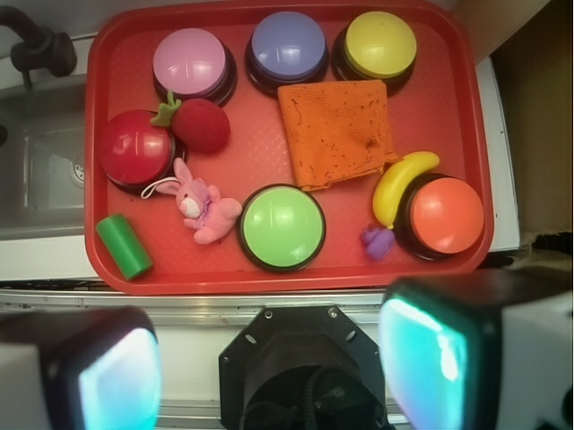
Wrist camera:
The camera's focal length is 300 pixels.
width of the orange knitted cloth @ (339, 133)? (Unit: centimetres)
Something like 9.9 cm.
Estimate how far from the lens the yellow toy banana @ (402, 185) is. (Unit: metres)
The yellow toy banana @ (402, 185) sits about 0.281 m away.
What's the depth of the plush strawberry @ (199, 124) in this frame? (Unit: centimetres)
It's 27.7 cm away.
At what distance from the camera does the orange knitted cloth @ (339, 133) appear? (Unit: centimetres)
Depth: 29.2 cm.
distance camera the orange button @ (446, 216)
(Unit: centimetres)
About 27.1 cm.
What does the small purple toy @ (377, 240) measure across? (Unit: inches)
Approximately 1.1 in.
